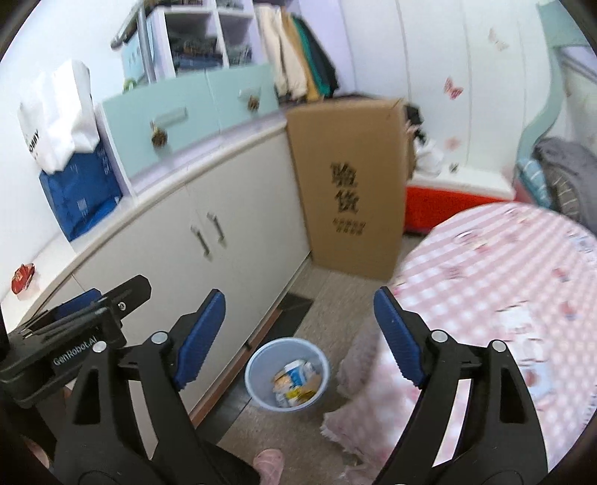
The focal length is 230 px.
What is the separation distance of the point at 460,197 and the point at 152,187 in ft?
4.379

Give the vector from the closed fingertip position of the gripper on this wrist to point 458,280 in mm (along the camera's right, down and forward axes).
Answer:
(181, 23, 86)

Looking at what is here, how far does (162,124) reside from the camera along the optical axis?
1.721 ft

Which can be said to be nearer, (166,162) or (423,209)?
(166,162)

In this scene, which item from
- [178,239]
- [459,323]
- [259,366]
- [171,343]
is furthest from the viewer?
[259,366]

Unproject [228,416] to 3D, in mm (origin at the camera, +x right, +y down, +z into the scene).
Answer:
(-281, 735, 650)

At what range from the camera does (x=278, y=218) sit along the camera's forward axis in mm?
954

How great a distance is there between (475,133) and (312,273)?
1.316 m

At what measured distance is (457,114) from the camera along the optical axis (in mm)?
1007

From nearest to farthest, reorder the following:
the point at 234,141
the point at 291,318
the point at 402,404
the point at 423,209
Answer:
the point at 402,404 < the point at 234,141 < the point at 291,318 < the point at 423,209

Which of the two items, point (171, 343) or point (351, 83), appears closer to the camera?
point (171, 343)

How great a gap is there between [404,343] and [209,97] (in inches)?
32.22

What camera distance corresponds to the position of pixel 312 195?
3.284 ft

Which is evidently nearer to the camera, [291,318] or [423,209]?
[291,318]

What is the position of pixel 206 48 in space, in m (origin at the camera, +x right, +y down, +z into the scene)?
(-0.329, -0.639, 0.572)

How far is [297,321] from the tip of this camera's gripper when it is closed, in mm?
950

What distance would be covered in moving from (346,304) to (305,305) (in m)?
0.197

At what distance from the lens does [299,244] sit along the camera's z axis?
3.749ft

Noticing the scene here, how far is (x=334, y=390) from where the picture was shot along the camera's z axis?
0.701 metres

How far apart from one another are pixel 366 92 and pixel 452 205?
2.760 ft

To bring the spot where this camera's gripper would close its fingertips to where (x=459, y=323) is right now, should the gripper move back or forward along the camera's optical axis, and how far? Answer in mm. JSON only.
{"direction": "forward", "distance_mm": 45}

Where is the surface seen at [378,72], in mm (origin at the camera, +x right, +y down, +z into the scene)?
(471, -943, 1094)

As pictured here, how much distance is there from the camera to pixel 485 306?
17.6 centimetres

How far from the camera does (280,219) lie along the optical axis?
3.154 feet

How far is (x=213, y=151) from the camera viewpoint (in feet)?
2.371

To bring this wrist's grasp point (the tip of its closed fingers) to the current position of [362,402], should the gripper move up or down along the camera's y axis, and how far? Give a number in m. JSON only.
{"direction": "down", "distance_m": 0.113}
